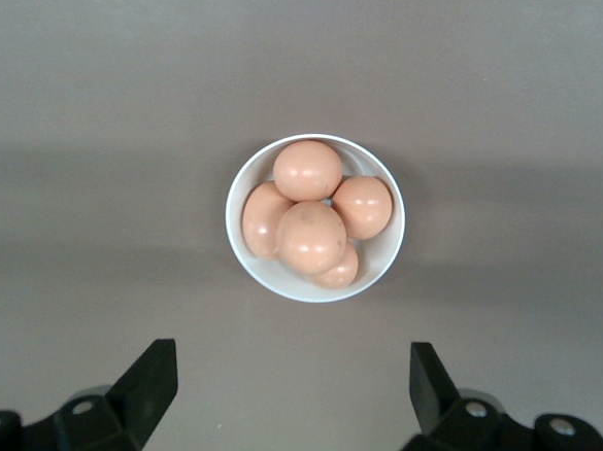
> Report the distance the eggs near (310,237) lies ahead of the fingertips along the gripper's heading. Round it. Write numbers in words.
Seven centimetres.
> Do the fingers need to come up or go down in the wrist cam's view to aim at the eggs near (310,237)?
Up.
